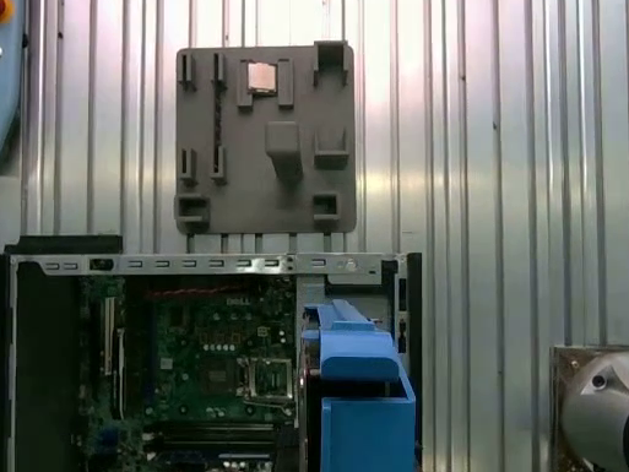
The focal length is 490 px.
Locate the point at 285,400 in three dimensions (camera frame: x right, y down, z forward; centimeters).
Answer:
(-3.2, 18.1, 52.6)

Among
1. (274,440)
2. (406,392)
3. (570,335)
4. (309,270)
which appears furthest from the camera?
(570,335)

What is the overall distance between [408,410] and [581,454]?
0.530 m

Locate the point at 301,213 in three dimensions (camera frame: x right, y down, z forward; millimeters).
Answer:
(-16, -25, 565)

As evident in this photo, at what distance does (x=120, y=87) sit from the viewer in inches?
23.09

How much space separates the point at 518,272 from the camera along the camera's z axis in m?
0.564

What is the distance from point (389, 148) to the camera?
22.77 inches

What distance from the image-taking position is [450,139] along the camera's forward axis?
57.9 cm

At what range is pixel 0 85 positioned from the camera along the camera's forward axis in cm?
54.5

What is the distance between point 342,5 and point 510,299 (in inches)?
15.77

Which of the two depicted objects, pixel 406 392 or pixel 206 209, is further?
pixel 206 209

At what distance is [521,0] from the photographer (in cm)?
59.4

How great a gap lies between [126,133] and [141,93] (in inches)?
1.97

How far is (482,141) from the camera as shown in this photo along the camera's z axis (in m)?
0.578

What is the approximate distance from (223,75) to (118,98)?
0.436ft

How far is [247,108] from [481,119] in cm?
27.5

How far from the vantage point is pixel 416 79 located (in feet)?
1.923

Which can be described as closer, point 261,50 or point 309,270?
point 309,270

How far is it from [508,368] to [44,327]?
495 millimetres

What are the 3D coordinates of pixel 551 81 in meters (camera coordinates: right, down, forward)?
(0.280, -0.183, 0.585)

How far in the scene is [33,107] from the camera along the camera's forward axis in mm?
585

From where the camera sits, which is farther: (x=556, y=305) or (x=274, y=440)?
(x=556, y=305)

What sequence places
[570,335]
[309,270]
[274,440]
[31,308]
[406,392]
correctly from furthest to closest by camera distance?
[570,335] > [274,440] > [31,308] > [309,270] > [406,392]
